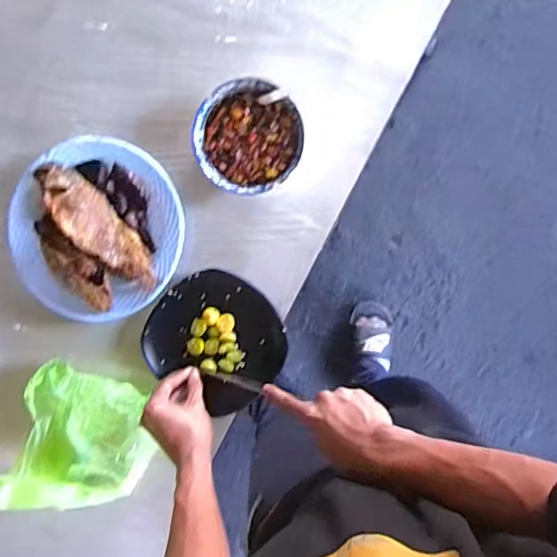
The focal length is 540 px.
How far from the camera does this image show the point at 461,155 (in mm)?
1413

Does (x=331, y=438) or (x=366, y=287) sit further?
(x=366, y=287)

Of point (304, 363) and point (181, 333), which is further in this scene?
point (304, 363)

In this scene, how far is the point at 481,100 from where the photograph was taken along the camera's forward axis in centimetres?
143.0

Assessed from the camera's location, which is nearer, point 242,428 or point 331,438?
point 331,438

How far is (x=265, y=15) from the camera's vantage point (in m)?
0.787

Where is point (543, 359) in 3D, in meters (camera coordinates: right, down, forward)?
(0.709, 0.217, 1.439)

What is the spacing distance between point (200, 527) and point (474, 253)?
1082 millimetres

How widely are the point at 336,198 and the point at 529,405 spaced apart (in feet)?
3.298

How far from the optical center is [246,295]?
2.568ft

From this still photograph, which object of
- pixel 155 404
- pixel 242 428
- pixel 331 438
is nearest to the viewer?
pixel 331 438

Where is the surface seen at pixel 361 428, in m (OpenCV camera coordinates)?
(0.093, 0.167, 0.599)

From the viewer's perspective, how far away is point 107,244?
69.9cm

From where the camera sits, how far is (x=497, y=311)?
1.439 meters

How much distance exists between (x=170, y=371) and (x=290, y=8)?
1.815 feet

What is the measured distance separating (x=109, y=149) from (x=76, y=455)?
428mm

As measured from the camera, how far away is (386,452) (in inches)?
22.45

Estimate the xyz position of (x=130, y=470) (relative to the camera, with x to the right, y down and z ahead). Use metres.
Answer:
(-0.214, 0.277, 0.777)

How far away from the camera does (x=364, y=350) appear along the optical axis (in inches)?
55.02

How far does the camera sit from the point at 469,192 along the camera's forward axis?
1.410 m

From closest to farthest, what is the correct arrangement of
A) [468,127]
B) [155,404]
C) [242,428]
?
[155,404]
[242,428]
[468,127]

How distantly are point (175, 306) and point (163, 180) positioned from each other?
180 mm

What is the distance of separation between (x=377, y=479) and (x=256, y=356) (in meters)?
0.276
